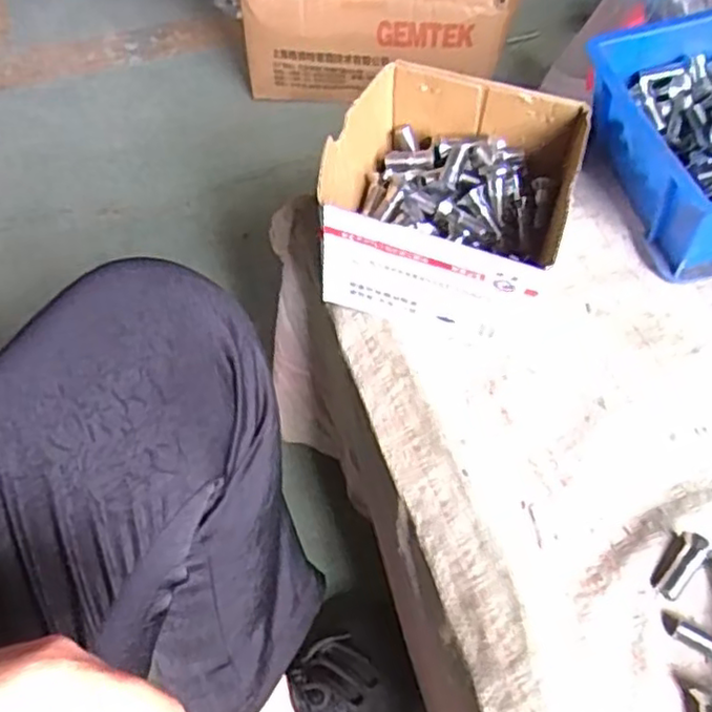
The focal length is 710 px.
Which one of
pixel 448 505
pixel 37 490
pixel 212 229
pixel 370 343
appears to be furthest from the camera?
pixel 212 229

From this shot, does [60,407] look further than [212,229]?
No

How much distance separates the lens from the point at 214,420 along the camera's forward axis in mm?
356

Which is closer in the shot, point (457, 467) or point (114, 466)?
point (114, 466)

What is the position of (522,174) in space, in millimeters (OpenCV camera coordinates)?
(113, -123, 484)

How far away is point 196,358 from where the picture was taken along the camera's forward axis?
353mm

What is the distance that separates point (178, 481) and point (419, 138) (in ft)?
0.958

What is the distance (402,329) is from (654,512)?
0.177 m

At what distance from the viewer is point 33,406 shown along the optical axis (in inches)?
13.09

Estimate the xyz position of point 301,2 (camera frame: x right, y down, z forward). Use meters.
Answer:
(-0.071, -0.463, 0.934)

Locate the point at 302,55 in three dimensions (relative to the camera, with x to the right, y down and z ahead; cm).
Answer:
(-7.4, -41.8, 99.0)

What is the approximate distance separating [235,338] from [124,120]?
806mm

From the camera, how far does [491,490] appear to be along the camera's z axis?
1.270 ft

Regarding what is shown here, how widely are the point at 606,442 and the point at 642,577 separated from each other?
0.077 m

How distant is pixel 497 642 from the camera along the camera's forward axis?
1.147ft

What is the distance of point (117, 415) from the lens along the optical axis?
334 mm

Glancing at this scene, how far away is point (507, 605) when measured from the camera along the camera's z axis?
35.4 centimetres

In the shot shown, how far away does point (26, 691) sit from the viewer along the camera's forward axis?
0.693ft

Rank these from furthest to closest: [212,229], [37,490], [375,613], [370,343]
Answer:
[212,229] → [375,613] → [370,343] → [37,490]

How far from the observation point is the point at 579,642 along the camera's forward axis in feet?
1.130

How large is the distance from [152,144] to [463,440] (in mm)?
806

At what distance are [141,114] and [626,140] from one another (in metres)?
0.783
